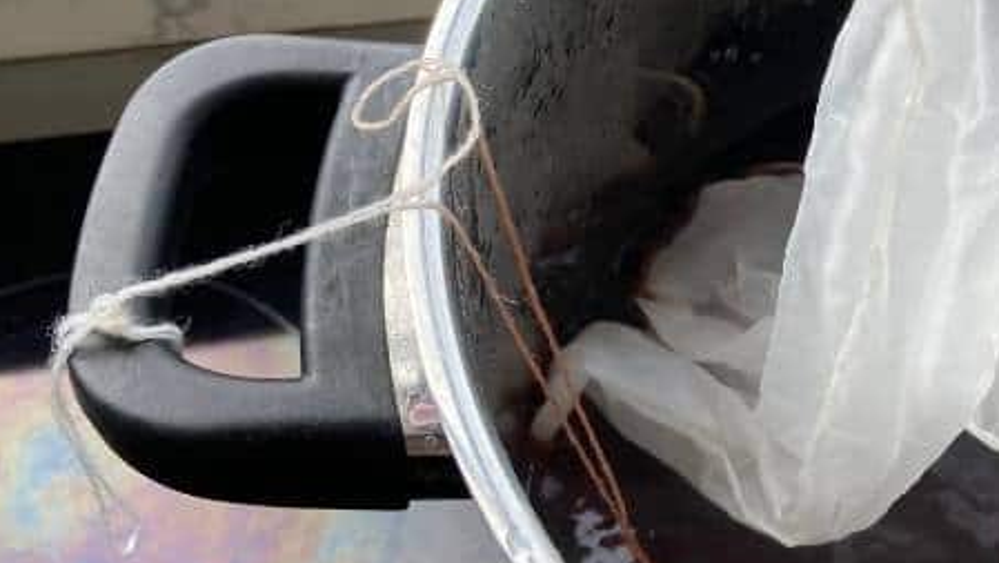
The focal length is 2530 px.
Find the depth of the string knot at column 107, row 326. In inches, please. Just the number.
18.9
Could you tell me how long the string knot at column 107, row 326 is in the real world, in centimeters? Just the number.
2.5
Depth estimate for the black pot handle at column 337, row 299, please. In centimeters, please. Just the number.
49.4
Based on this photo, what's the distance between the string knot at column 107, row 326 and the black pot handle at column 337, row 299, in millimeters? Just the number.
43
